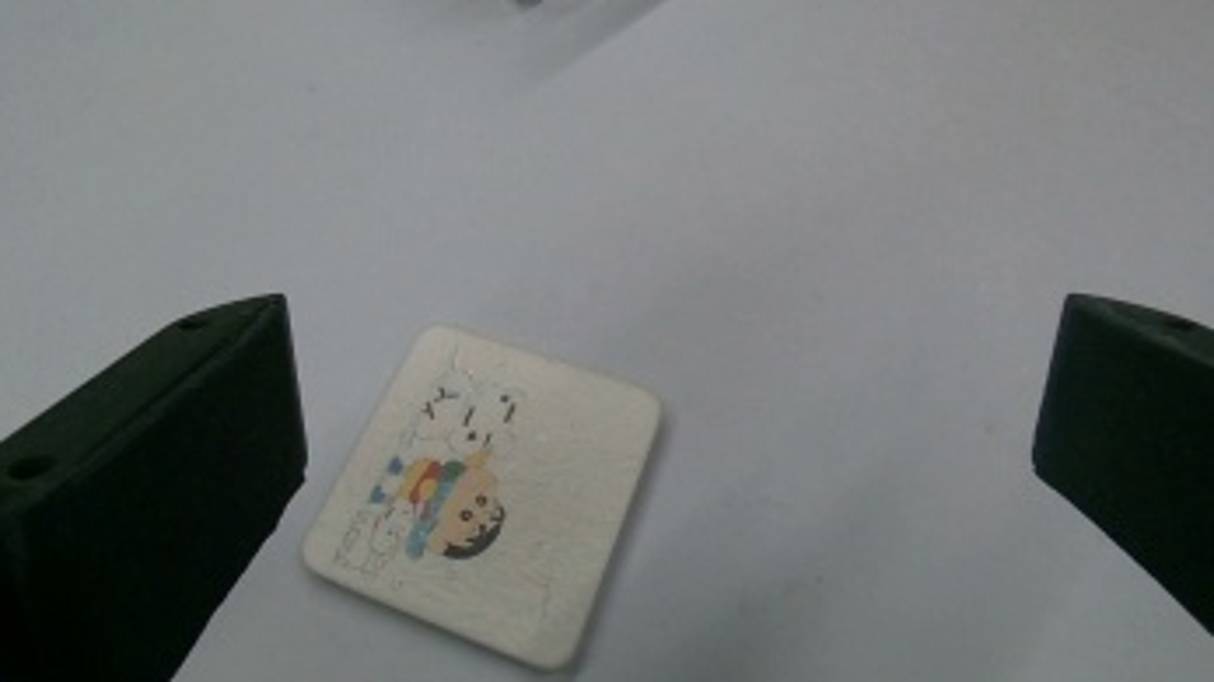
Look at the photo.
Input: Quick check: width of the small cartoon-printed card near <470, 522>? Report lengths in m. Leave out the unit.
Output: 0.056
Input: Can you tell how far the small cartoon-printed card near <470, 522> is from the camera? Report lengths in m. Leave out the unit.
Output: 0.149
